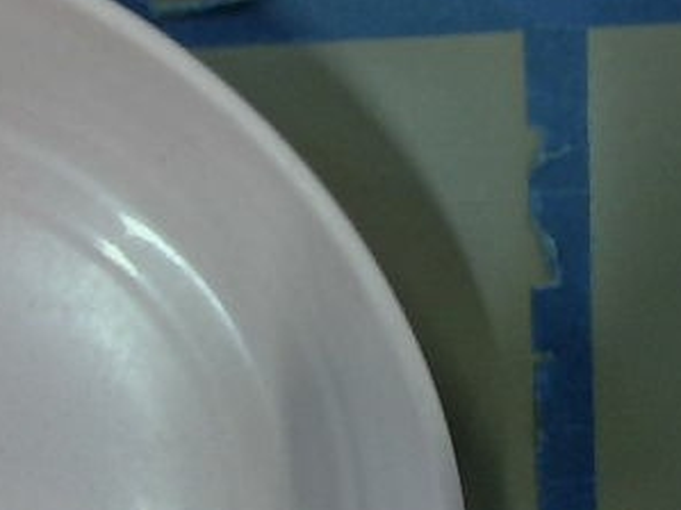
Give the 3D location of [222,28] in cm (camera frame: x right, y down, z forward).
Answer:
(-1.9, -3.6, 16.8)

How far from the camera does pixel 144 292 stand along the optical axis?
0.174 meters

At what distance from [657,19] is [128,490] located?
0.117 meters

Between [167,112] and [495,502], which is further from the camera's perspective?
[495,502]

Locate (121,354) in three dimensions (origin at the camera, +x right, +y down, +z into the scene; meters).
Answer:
(-0.036, 0.016, 0.178)

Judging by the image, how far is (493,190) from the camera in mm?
168

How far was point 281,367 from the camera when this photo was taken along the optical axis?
0.173 metres

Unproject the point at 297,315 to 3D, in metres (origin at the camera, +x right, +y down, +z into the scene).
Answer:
(-0.007, 0.010, 0.168)

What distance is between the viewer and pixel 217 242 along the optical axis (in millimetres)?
168

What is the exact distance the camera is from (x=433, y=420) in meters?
0.164

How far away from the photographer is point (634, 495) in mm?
176

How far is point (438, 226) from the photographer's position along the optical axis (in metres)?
0.171

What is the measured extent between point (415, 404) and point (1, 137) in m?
0.077

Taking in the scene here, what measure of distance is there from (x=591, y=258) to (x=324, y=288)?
0.043 m

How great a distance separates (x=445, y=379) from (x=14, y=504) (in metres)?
0.077

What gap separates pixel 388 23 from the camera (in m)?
0.165

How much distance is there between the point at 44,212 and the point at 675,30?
0.341 feet

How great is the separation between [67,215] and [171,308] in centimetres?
2.2

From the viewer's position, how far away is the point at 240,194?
162mm
